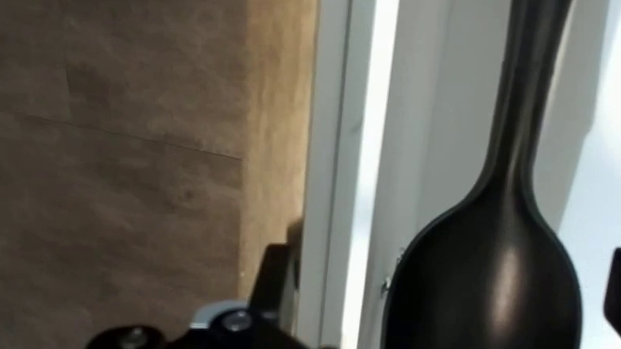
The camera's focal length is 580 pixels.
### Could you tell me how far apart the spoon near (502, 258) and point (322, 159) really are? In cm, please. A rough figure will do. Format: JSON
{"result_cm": 7}

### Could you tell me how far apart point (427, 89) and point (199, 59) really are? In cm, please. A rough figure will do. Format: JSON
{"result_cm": 93}

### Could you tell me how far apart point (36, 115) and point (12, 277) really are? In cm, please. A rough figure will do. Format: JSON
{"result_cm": 47}

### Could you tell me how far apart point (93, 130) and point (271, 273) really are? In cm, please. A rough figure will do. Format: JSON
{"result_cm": 120}

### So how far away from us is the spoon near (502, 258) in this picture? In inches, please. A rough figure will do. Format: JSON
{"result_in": 7}

